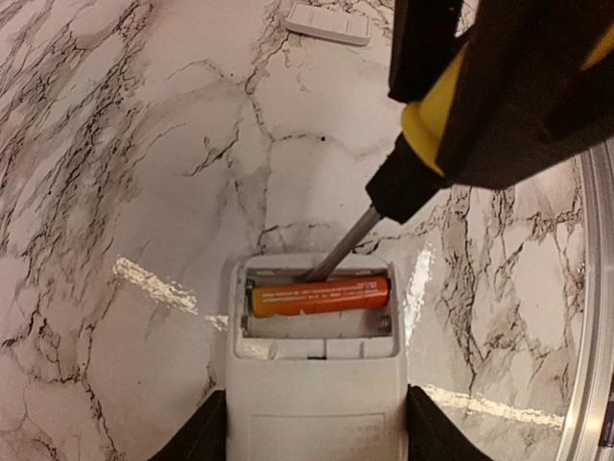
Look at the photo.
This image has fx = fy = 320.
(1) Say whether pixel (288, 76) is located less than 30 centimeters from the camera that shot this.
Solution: yep
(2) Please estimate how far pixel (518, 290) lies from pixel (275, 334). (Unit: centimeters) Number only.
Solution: 10.8
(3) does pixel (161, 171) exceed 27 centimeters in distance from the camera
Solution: nope
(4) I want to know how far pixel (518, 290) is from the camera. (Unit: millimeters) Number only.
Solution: 126
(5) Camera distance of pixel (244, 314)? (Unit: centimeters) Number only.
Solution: 9.7
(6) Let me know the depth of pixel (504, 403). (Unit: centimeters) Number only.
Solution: 10.8
